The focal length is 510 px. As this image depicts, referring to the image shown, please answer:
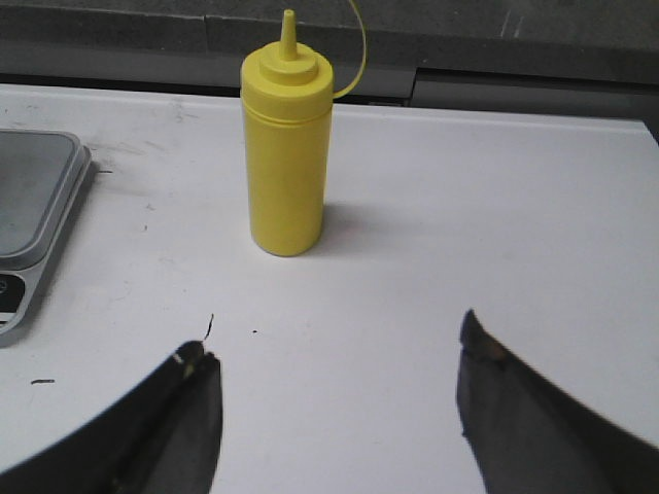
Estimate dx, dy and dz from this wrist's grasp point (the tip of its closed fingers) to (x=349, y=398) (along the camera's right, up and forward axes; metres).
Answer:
(0.014, -0.085, 0.246)

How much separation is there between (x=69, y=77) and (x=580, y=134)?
0.579 metres

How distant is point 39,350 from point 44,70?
341 millimetres

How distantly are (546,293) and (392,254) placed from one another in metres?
0.133

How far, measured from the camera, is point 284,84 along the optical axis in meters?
0.319

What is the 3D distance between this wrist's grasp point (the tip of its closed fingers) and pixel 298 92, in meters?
0.236

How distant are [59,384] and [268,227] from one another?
0.608ft

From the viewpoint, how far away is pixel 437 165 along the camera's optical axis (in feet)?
1.750

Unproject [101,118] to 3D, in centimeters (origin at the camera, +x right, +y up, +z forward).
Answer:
(-23.7, 12.2, 53.8)

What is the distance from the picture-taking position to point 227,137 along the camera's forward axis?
535 mm

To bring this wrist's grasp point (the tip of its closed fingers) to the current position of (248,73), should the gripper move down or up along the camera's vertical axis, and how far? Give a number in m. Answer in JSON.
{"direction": "up", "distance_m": 0.134}

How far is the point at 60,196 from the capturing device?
42.3 centimetres

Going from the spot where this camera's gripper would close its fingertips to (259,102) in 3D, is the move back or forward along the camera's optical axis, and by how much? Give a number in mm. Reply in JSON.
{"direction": "forward", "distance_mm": 205}

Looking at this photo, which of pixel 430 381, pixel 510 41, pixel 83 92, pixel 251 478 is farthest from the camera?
pixel 83 92

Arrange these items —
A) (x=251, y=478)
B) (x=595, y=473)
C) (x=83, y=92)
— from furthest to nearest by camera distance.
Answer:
(x=83, y=92) > (x=251, y=478) > (x=595, y=473)

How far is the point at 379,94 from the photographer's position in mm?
591

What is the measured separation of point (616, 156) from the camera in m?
0.562

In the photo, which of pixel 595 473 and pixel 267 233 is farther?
pixel 267 233

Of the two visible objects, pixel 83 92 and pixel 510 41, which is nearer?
pixel 510 41

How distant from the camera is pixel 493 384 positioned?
3.61 inches

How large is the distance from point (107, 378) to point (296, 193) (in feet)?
0.614

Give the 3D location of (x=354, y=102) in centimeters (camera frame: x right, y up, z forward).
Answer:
(3.4, 15.7, 60.1)

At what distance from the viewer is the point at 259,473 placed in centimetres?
32.7

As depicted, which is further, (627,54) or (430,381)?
(627,54)

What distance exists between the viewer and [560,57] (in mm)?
537

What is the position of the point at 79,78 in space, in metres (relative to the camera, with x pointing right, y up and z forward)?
(-0.275, 0.174, 0.570)

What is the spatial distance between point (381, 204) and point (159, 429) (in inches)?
16.64
